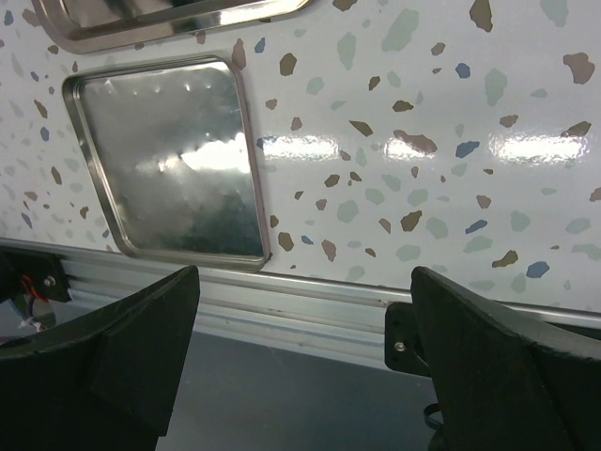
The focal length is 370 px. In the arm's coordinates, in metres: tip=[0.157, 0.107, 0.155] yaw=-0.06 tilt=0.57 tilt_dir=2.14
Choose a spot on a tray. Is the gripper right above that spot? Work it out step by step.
Tray: at (161, 127)
Where the gripper would land: (377, 177)
Error right in the picture ≈ -0.192 m
Error up in the picture ≈ 0.029 m
Picture right, in the arm's axes = (cos(yaw), sin(yaw)) = (cos(-0.06), sin(-0.06)) = (0.998, -0.060)
Picture up, in the arm's axes = (-sin(yaw), cos(yaw)) = (0.060, 0.998)
Move = error right × picture right + error up × picture up = -0.192 × (0.998, -0.060) + 0.029 × (0.060, 0.998) = (-0.190, 0.040) m
Target = tip + move = (0.157, 0.107) + (-0.190, 0.040) = (-0.033, 0.147) m
Distance to move = √((-0.190)² + 0.040²) = 0.194 m
Lined up (within 0.02 m)? 0.194 ≥ 0.02, so no
